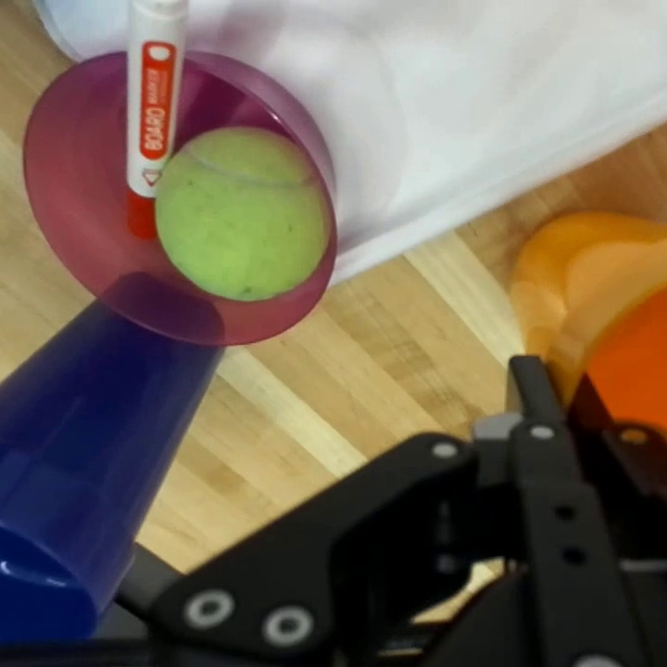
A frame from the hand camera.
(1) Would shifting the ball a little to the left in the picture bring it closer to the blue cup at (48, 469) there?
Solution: yes
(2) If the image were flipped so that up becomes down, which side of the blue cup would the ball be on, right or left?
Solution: right
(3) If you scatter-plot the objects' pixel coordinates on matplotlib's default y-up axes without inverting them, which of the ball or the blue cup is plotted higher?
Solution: the blue cup
